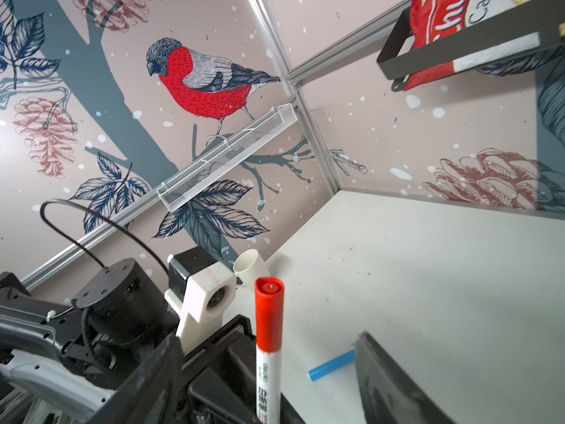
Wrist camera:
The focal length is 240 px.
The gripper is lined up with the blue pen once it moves 133 millimetres right and 325 millimetres down.
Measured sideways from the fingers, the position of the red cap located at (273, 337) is 2 millimetres right.
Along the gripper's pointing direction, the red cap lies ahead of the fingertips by 14 millimetres.
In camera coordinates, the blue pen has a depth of 424 millimetres.
